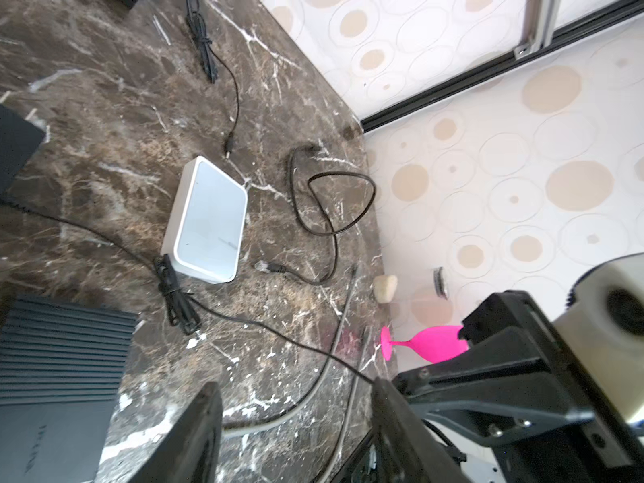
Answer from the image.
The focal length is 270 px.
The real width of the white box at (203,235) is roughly 72 millimetres.
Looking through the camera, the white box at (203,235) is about 250 millimetres away.
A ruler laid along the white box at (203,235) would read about 105 millimetres.
